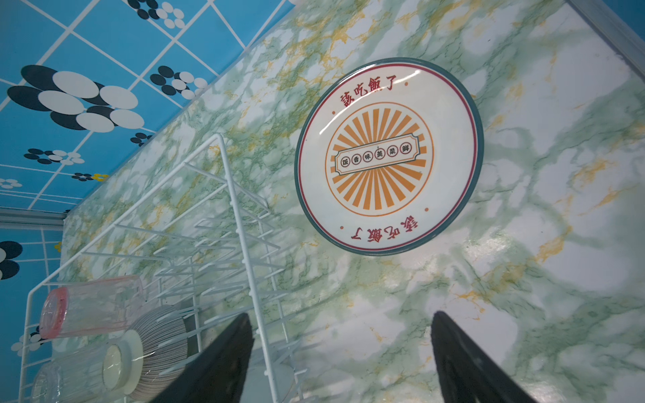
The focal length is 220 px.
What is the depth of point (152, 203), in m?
0.464
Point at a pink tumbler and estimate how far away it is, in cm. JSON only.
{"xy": [97, 307], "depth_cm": 33.5}
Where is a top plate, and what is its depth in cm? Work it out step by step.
Position in the image: (390, 148)
Edges: (317, 103), (460, 210)
Span in pixels = √((460 − 317)² + (210 − 103)²) = 179 px
Actual span ≈ 19.6 cm
Depth = focal length × actual span / span in pixels = 220 × 19.6 / 179 = 24.1 cm
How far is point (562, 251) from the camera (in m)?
0.188
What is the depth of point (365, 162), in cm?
25.8
